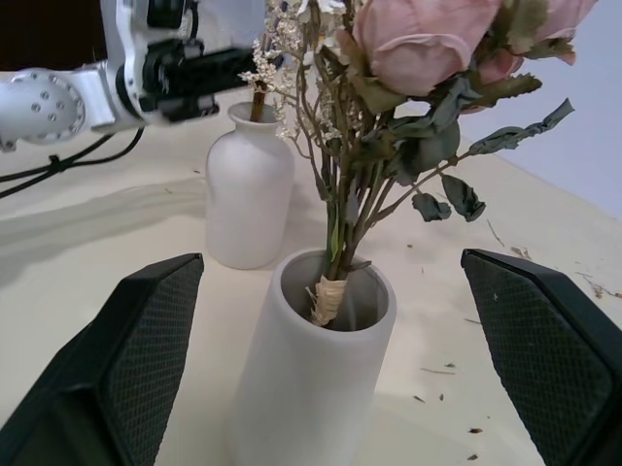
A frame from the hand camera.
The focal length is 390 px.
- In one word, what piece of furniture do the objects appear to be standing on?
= Table
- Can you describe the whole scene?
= Two pale vases stand on a light surface, and the nearer one holds a bunch of pink flowers with greenish leaves. Dark gripper fingers frame the view from both sides, and a white and black robot arm reaches in from the upper left. Small bits of dried plant matter are scattered on the right.
- What's the depth to pixel <601, 214>, in centimetres? Roughly is fine.
= 57
- Between the vase near <317, 359> and pixel <208, 59>, which is nearer the lens?
= vase near <317, 359>
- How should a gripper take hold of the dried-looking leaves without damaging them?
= It should close slowly and use very light force, since the leaves look brittle and could crumble.
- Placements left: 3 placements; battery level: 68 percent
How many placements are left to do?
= There are 3 placements left.
